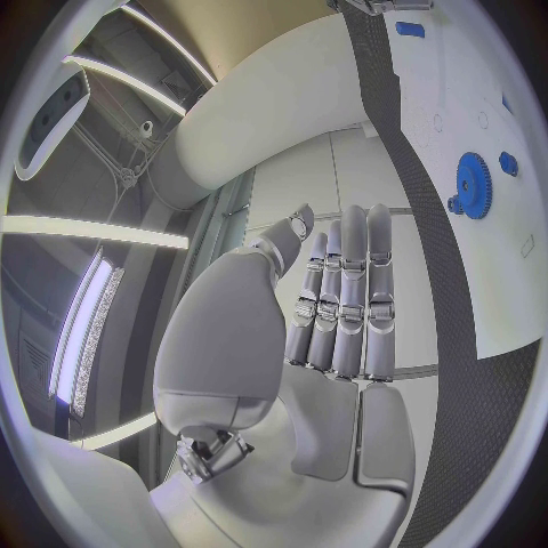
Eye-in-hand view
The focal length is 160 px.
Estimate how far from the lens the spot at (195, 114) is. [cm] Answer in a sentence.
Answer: From the lens, the spot at (195, 114) is about 104 cm away.
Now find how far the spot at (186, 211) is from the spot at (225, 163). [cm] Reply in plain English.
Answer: Straight-line distance, the spot at (225, 163) to the spot at (186, 211): 100 cm.
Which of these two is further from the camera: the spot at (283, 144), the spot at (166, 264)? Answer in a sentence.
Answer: In terms of distance to the camera, between the spot at (283, 144) and the spot at (166, 264) the larger belongs to the spot at (166, 264).
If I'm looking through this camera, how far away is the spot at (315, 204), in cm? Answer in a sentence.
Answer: Seen from the camera, the spot at (315, 204) lies at a depth of 111 cm.
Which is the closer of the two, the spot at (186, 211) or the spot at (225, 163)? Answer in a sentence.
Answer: Weighing the spot at (186, 211) against the spot at (225, 163) for camera distance, the nearer is the spot at (225, 163).
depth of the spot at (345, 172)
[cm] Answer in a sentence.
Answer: The camera is separated from the spot at (345, 172) by 109 cm.
